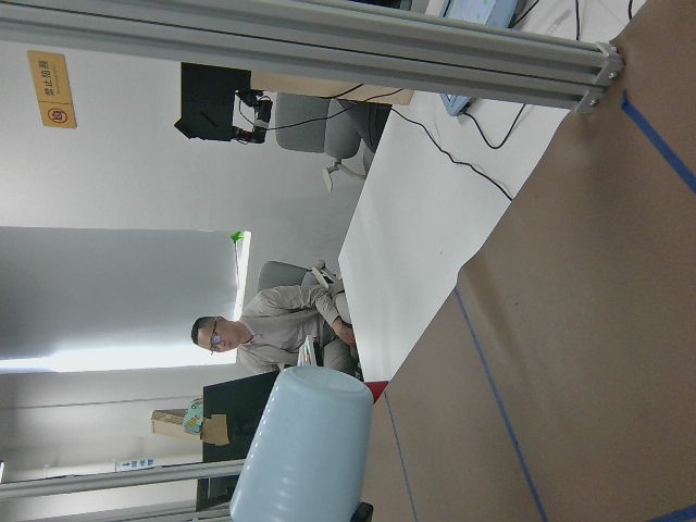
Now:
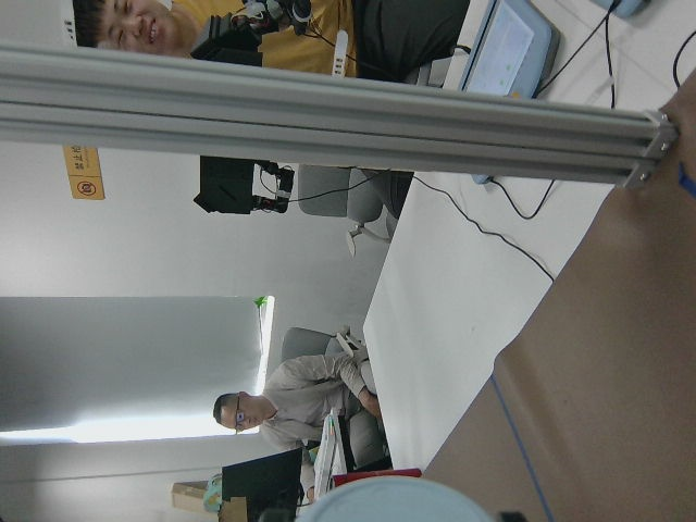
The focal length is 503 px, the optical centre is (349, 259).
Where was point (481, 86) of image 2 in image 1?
[460, 17]
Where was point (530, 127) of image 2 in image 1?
[495, 52]
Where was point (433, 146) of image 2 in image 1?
[410, 66]
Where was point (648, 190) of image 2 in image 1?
[596, 115]
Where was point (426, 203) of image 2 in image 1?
[403, 135]
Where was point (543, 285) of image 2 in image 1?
[504, 206]
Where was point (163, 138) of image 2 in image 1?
[172, 49]
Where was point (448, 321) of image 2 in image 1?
[419, 246]
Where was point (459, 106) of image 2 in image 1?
[434, 29]
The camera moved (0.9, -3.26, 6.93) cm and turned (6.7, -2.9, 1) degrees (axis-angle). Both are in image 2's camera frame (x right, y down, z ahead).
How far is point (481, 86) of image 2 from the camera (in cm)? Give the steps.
Match in image 1: (460, 17)
Lens distortion: small
Without the rotation = (460, 17) rotated by (-6.7, 2.9, -1) degrees = (477, 81)
Shift in y = 81 - 86 = -5 px, too small to triangulate
Estimated depth: about 94.5 cm
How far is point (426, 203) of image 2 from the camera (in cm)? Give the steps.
Match in image 1: (403, 135)
Lens distortion: small
Without the rotation = (403, 135) rotated by (-6.7, 2.9, -1) degrees = (426, 194)
Shift in y = 194 - 203 = -9 px, too small to triangulate
Estimated depth: about 125.1 cm
